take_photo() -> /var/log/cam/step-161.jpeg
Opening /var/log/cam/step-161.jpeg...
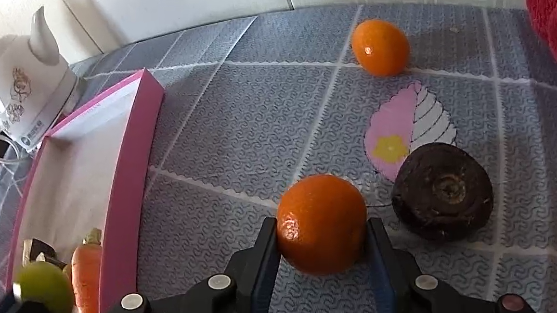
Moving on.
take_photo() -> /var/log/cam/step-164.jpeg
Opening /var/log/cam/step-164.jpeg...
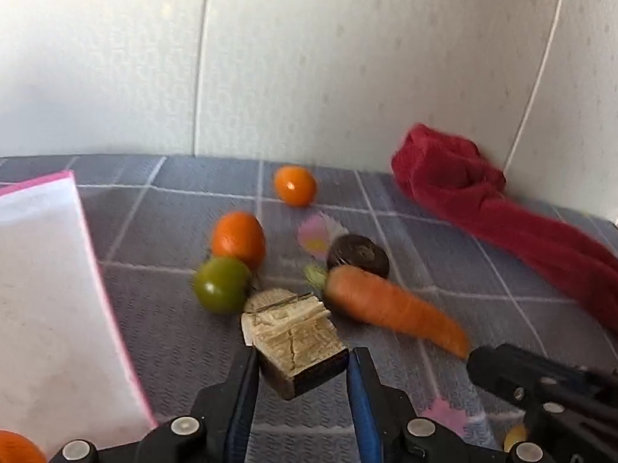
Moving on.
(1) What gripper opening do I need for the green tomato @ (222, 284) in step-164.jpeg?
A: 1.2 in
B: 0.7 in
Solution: A
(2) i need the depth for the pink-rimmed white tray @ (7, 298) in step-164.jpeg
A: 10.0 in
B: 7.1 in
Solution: B
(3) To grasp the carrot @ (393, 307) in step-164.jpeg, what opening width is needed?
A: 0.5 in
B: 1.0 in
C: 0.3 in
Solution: B
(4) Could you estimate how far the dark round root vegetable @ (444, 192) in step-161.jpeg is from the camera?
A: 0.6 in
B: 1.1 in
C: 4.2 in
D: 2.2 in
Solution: C
